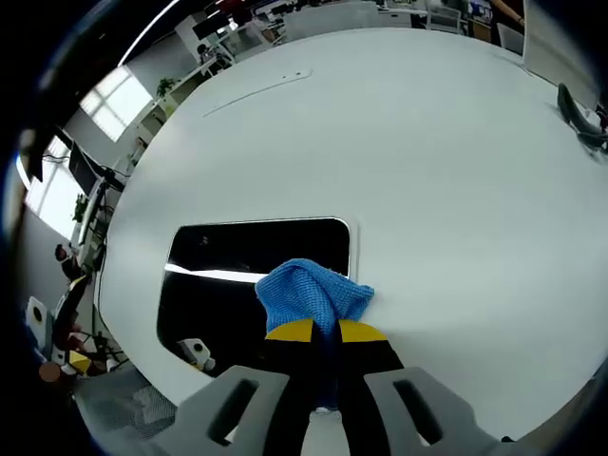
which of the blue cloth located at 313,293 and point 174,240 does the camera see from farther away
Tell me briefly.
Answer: Point 174,240, it's more distant.
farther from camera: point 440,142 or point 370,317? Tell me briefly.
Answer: That would be point 440,142.
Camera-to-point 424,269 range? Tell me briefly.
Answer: 129 millimetres.
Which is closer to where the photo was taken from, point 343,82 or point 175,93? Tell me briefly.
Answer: That's point 343,82.
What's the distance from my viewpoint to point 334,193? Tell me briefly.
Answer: 176 millimetres from the camera.
